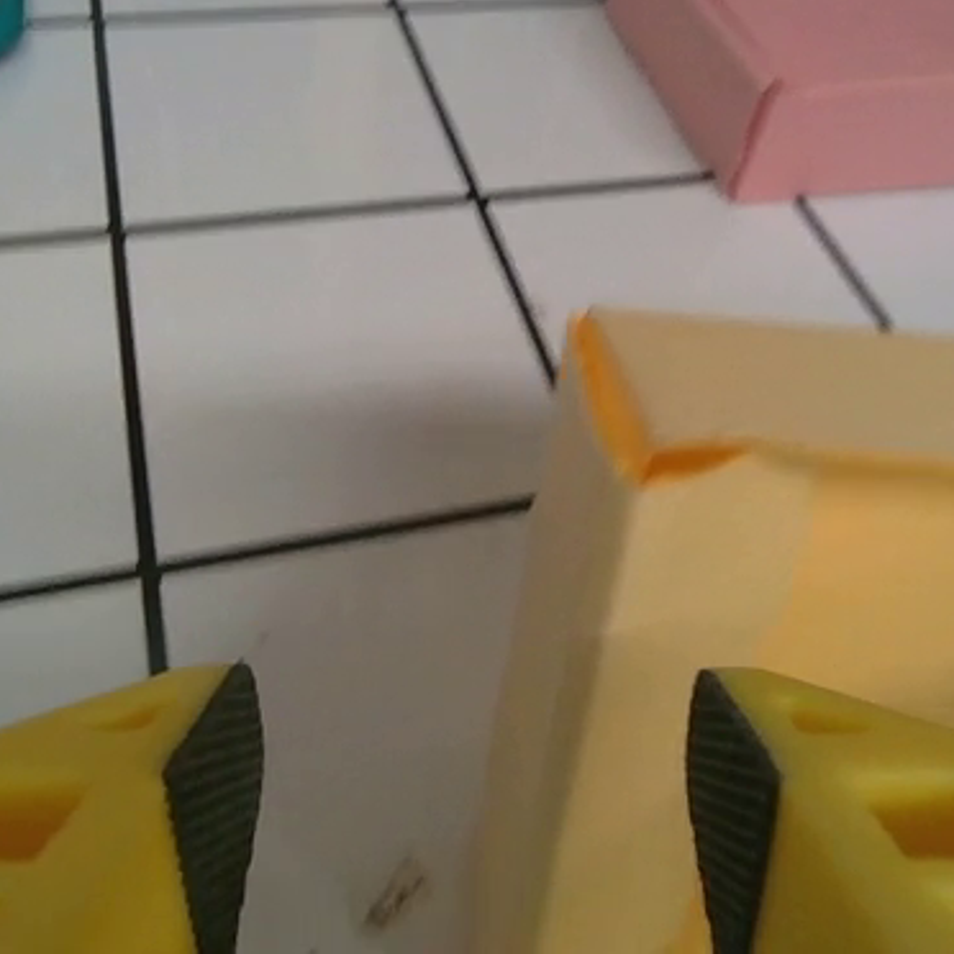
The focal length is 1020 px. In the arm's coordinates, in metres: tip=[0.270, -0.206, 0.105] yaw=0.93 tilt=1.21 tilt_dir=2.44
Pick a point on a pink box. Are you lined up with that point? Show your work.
Pink box: pixel (911, 44)
Spot straight below the gripper: (380, 952)
Offset right in the image ≈ 0.139 m
Offset up in the image ≈ 0.230 m
Image right, in the arm's axes = (cos(yaw), sin(yaw)) = (cos(0.93), sin(0.93)) = (0.598, 0.802)
Image up, in the arm's axes = (-sin(yaw), cos(yaw)) = (-0.802, 0.598)
Move = offset right * image right + offset up * image up = 0.139 * (0.598, 0.802) + 0.230 * (-0.802, 0.598) = (-0.101, 0.249) m
New position = tip + move = (0.270, -0.206) + (-0.101, 0.249) = (0.169, 0.043) m
Length of the move = sqrt((-0.101)^2 + 0.249^2) = 0.269 m
Lined up (within 0.02 m)? 0.269 >= 0.02, so no
